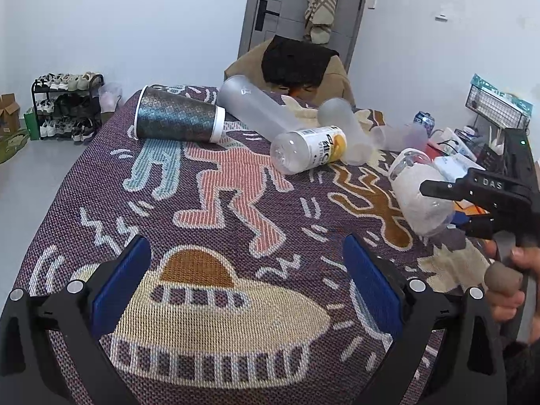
Query: Shooting from very close at one fixed distance, which of the dark garment at (290, 63) or the dark patterned cup would need more photos stitched together to cover all of it?
Result: the dark garment
Query: Which of the image's two halves, left or right, should you print if you want the dark patterned cup in the print?
Result: left
Query: Would taping a card over the right half of the image leave the dark patterned cup mostly uncovered?
Result: yes
Query: The left gripper takes the dark garment at (290, 63) and the right gripper takes the dark patterned cup, both held across their width. Which gripper is opened further, right arm or left arm?
Result: left arm
